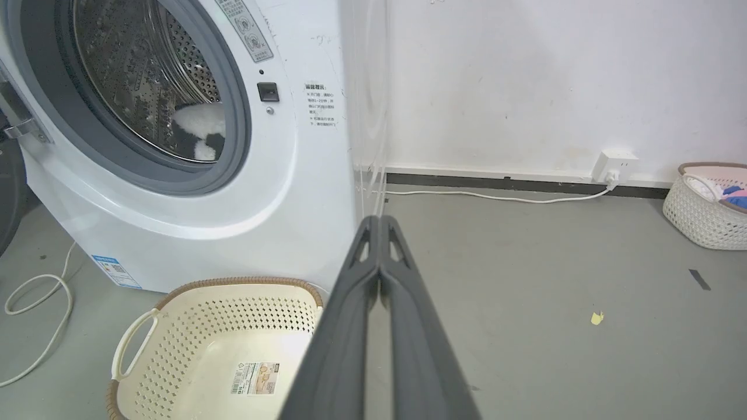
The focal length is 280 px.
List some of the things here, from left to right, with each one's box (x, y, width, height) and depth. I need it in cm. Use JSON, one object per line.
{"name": "white washing machine", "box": [0, 0, 389, 292], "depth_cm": 59.4}
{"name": "beige plastic laundry basket", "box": [107, 277, 216, 143], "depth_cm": 56.8}
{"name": "white power cord", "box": [386, 170, 233, 34], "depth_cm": 83.8}
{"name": "white wall socket", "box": [592, 149, 46, 35], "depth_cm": 81.3}

